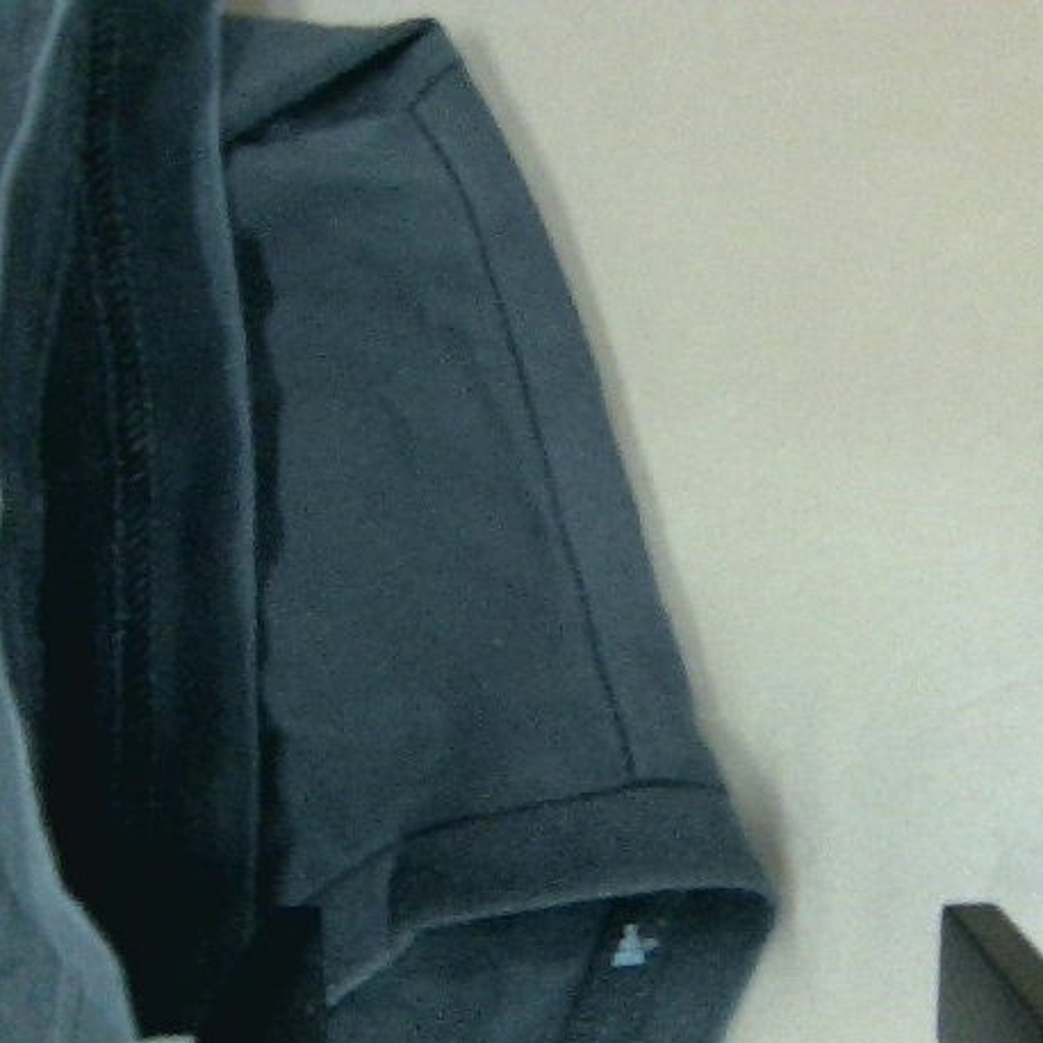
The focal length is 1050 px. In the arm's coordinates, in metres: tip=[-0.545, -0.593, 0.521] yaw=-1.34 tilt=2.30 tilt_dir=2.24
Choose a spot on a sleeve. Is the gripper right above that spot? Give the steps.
Sleeve: at (479, 572)
Spot straight below the gripper: (629, 935)
Gap right in the image ≈ -0.051 m
Gap up in the image ≈ -0.066 m, after correcting for the viewing angle (in raw pixels, the point is above the landing spot)
Image right, in the arm's axes = (cos(yaw), sin(yaw)) = (cos(-1.34), sin(-1.34)) = (0.229, -0.973)
Image up, in the arm's axes = (-sin(yaw), cos(yaw)) = (0.973, 0.229)
Move = gap right × image right + gap up × image up = -0.051 × (0.229, -0.973) + (-0.066) × (0.973, 0.229) = (-0.076, 0.035) m
New position = tip + move = (-0.545, -0.593) + (-0.076, 0.035) = (-0.621, -0.558) m
Length of the move = √((-0.076)² + 0.035²) = 0.084 m
Lined up (within 0.02 m)? 0.084 ≥ 0.02, so no
